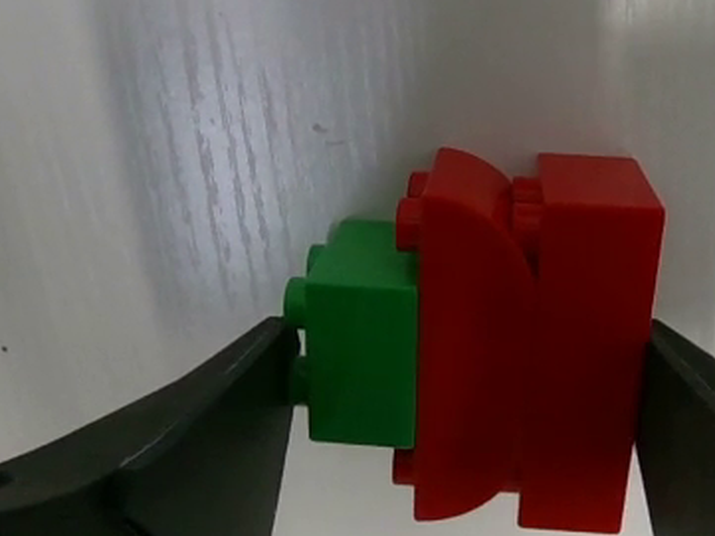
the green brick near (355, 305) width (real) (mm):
18
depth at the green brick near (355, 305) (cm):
12.6
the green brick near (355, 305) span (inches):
1.6
